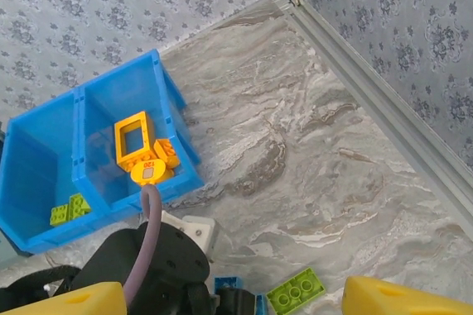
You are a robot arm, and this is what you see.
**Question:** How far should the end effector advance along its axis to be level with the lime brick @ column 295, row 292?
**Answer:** Approx. 219 millimeters

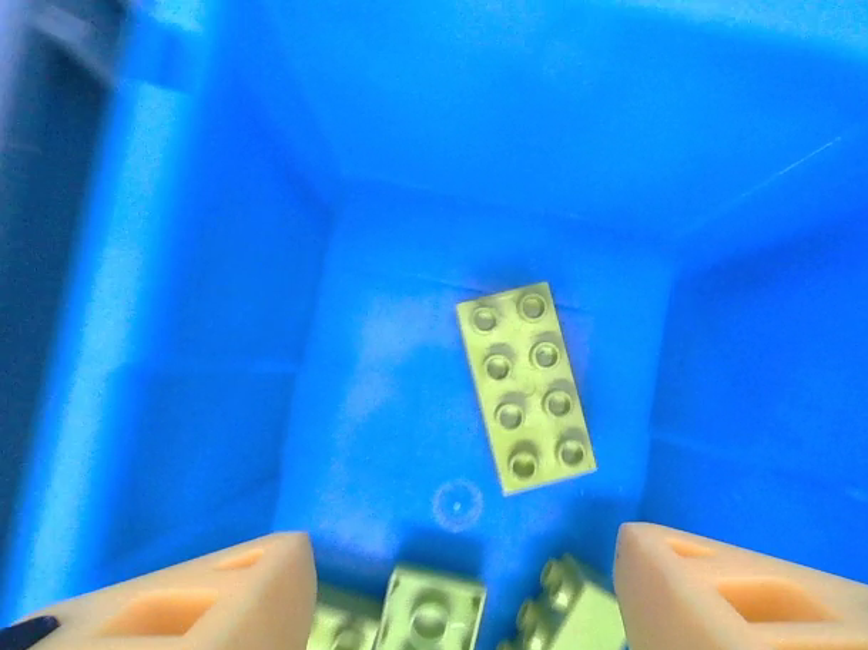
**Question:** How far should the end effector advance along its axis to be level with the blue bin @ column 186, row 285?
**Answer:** Approx. 31 millimeters

